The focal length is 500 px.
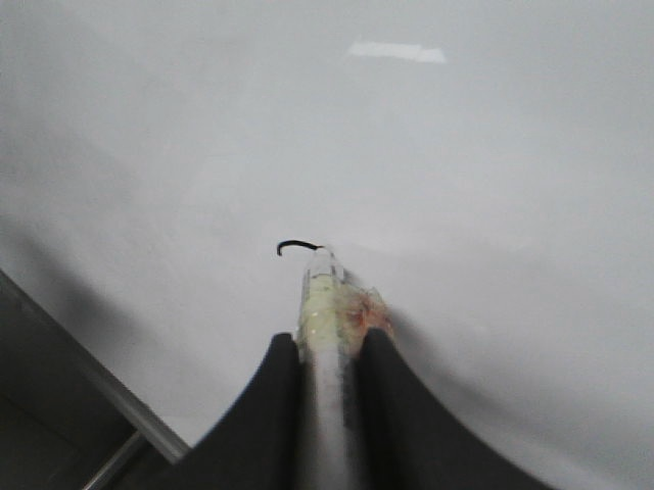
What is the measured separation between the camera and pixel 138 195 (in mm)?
288

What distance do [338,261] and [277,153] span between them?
0.171 ft

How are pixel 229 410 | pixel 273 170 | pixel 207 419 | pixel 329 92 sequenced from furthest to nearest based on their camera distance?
pixel 207 419 → pixel 273 170 → pixel 329 92 → pixel 229 410

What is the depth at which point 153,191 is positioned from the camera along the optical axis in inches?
10.87

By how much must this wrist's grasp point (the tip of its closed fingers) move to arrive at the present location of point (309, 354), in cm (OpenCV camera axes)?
(-0.5, -0.9, -2.0)

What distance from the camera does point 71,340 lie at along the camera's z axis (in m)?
0.405

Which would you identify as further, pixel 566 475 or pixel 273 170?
pixel 273 170

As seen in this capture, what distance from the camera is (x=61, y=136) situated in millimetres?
341

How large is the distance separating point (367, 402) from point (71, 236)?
33.7 cm

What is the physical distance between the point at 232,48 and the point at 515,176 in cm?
13.0

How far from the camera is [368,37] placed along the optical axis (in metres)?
0.168

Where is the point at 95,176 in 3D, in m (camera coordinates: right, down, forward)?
(-0.150, -0.037, 0.320)

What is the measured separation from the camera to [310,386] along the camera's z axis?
0.297 feet

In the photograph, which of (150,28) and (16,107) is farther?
(16,107)

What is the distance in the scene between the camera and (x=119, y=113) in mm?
283

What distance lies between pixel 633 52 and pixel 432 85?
54 mm

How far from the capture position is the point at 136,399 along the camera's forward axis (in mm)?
348

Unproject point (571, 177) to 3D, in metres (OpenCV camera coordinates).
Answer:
(0.066, -0.016, 0.138)

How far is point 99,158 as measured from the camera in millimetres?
311

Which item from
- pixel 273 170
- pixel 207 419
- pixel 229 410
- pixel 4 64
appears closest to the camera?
pixel 229 410

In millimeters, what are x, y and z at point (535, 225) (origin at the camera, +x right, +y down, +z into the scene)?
(60, -3, 147)

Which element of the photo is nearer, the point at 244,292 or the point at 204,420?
the point at 244,292

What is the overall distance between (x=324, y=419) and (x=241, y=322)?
174mm

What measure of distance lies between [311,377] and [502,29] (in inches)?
4.31

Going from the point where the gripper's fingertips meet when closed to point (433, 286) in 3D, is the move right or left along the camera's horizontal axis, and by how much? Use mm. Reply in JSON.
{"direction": "right", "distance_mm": 35}

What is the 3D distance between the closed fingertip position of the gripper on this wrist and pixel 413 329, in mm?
72

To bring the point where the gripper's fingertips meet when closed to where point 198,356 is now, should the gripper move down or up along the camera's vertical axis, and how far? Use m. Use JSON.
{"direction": "down", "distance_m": 0.037}
